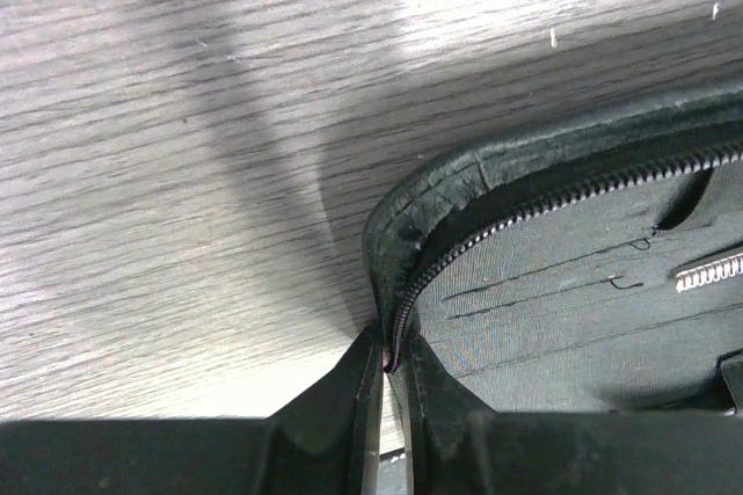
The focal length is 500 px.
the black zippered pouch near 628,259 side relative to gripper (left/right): right
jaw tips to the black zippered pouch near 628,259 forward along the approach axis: 14 millimeters
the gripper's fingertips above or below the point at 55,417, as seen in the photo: above
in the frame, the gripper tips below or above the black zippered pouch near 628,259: below
